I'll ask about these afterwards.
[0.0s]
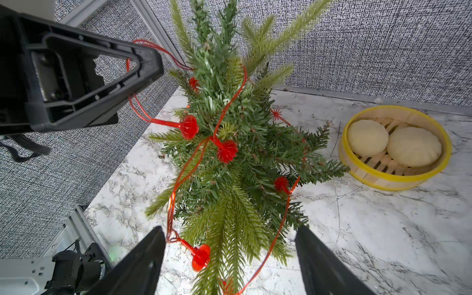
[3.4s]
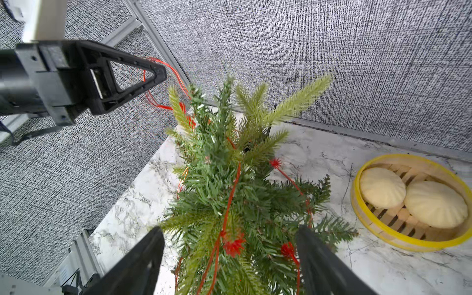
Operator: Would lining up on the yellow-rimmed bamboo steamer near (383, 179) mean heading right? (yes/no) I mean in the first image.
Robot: yes
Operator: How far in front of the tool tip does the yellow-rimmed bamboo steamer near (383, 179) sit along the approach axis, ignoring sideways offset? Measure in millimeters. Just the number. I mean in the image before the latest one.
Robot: 194
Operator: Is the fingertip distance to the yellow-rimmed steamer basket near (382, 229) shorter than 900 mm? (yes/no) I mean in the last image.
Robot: yes
